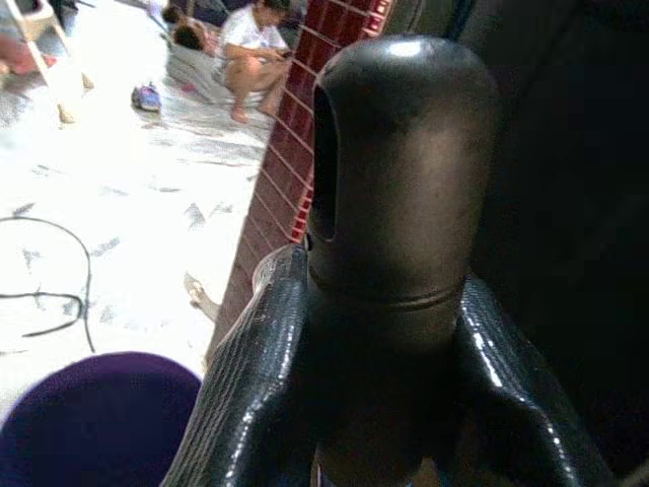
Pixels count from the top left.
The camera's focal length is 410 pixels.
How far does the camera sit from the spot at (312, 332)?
about 0.065 metres
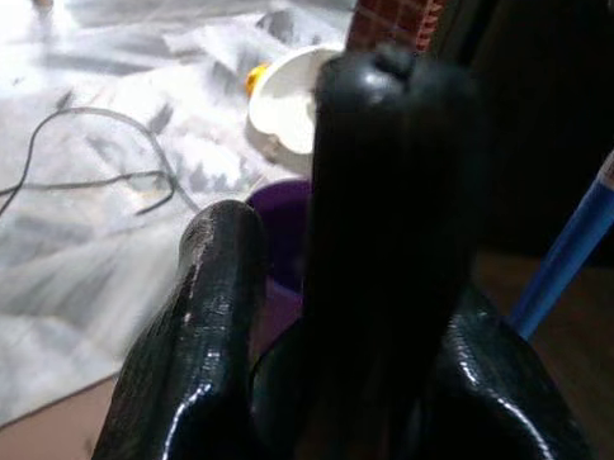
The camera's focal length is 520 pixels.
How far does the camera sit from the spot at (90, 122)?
about 1.342 metres
